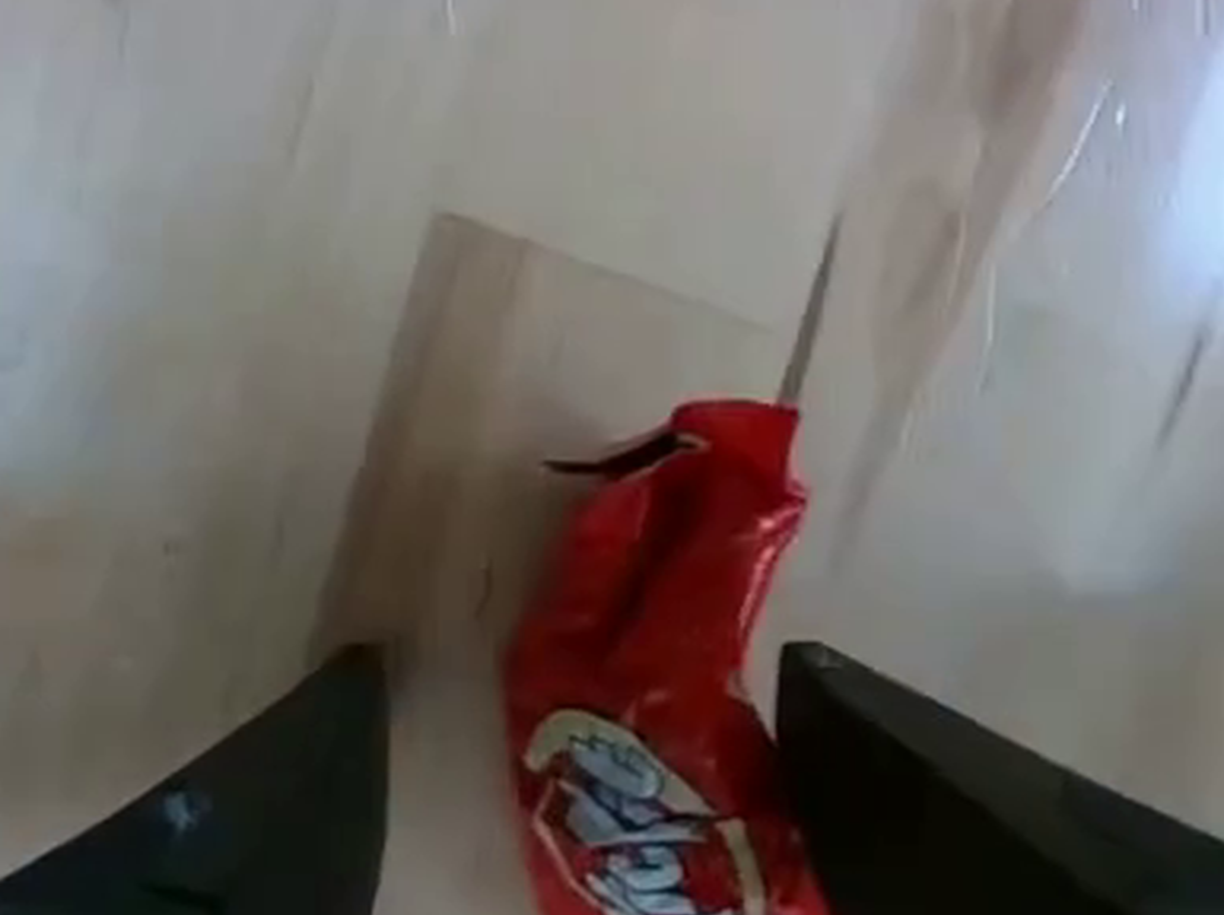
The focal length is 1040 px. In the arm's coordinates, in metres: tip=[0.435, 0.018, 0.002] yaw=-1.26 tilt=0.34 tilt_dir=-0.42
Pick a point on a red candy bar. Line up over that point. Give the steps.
Red candy bar: pixel (662, 821)
Going straight down, the gripper lands at: (610, 699)
Error right in the picture ≈ -0.001 m
Error up in the picture ≈ -0.007 m
Picture right, in the arm's axes = (cos(yaw), sin(yaw)) = (cos(-1.26), sin(-1.26)) = (0.306, -0.952)
Picture up, in the arm's axes = (-sin(yaw), cos(yaw)) = (0.952, 0.306)
Move = error right × picture right + error up × picture up = -0.001 × (0.306, -0.952) + (-0.007) × (0.952, 0.306) = (-0.007, -0.001) m
Goal = tip + move = (0.435, 0.018) + (-0.007, -0.001) = (0.428, 0.017) m
Distance to move = √((-0.007)² + (-0.001)²) = 0.007 m
Lined up before the move (within 0.02 m)? 0.007 < 0.02, so yes
